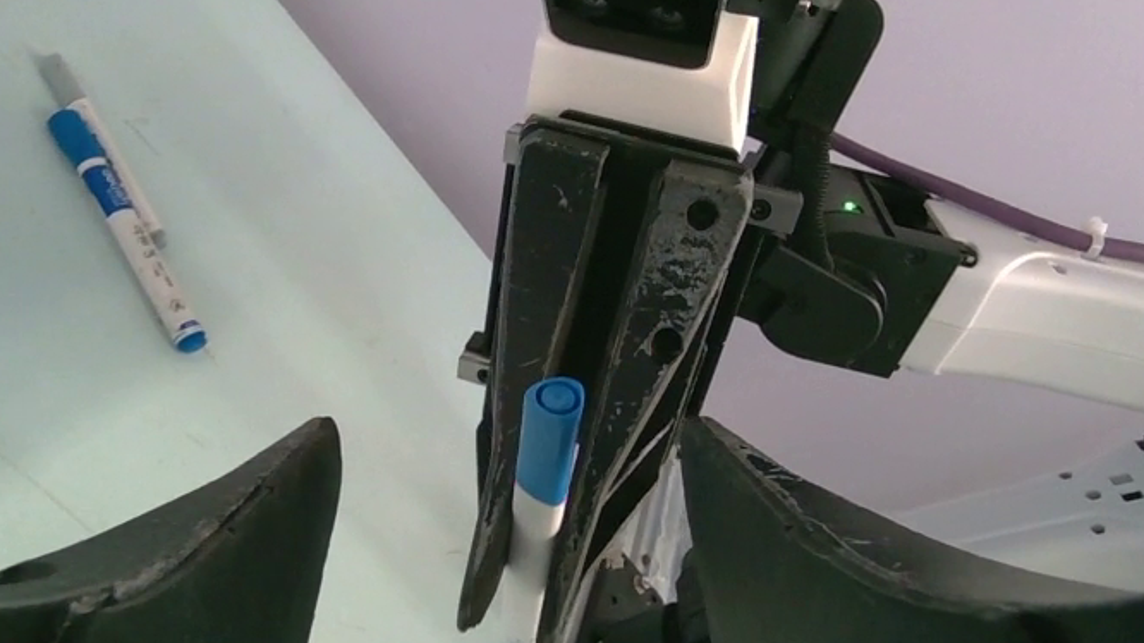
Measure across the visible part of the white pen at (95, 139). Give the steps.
Actual span ≈ 12.5 cm
Edge pixels: (46, 57), (159, 246)
Span in the image = √((159 - 46)² + (246 - 57)²) = 220 px
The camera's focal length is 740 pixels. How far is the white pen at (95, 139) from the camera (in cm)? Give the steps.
Distance = focal length · actual span / span in the image = 740 · 12.5 / 220 = 42.0 cm
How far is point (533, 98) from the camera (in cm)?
19.7
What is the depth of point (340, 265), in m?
0.512
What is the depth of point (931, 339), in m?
0.278
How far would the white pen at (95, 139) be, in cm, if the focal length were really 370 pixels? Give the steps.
Distance = focal length · actual span / span in the image = 370 · 12.5 / 220 = 21.0 cm
